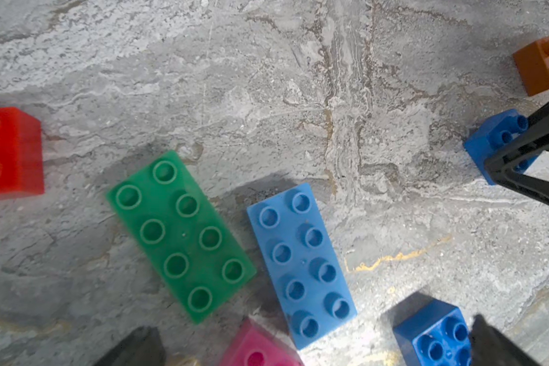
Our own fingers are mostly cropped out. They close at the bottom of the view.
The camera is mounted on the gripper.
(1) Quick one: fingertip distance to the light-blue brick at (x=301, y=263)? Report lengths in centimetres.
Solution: 5.7 cm.
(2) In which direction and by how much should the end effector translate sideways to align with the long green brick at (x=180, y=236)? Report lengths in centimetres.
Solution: 5.8 cm left.
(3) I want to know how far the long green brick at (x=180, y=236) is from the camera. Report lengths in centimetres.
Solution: 13.9 cm.
